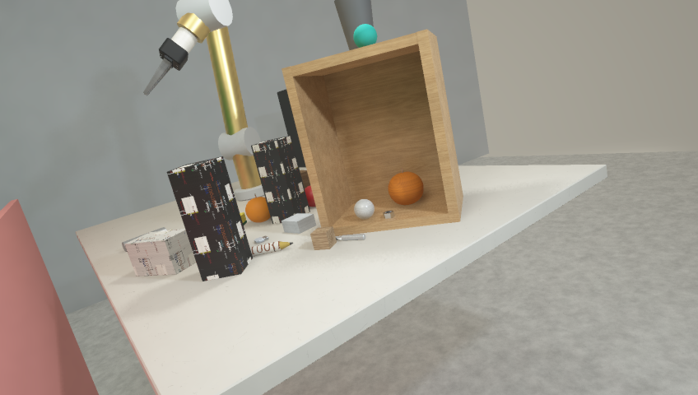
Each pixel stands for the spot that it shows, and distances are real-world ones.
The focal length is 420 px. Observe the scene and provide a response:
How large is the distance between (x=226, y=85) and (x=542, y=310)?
1.77 meters

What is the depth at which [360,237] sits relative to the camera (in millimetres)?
761

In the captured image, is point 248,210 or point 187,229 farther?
point 248,210

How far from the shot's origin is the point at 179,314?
62.4cm

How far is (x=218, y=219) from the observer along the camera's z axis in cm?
71.1

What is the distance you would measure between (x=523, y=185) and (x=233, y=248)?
0.59 metres

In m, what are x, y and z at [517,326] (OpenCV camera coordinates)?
(0.794, 0.608, 1.988)

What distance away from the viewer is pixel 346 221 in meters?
0.84

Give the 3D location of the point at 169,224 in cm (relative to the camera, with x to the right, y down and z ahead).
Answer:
(-56.0, 8.4, 131.8)

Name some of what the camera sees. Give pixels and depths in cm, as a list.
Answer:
- block (299, 223): 89.3 cm
- box (211, 218): 71.2 cm
- ball (365, 35): 73.5 cm

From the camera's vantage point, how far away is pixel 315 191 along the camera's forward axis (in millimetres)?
807

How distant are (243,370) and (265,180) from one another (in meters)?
0.60

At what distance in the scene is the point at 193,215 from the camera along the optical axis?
71.2cm

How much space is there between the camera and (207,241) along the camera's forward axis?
0.72m

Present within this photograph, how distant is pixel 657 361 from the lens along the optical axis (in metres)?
1.58

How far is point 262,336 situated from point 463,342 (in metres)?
1.66

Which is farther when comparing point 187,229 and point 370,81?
point 370,81

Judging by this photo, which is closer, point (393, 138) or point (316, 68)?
point (316, 68)
